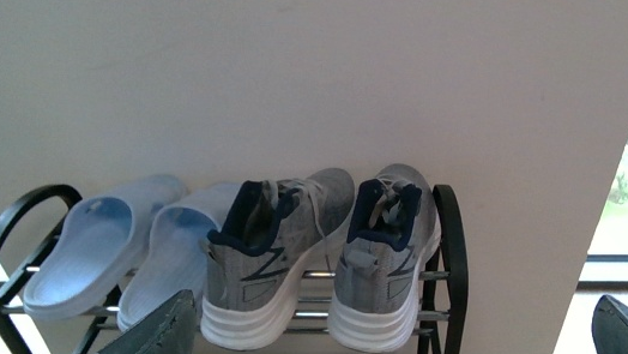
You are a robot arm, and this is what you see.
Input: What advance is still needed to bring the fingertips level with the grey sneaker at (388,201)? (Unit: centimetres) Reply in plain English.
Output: Looking down the gripper's axis, the fingertips are behind the grey sneaker at (388,201) by 33.9 centimetres.
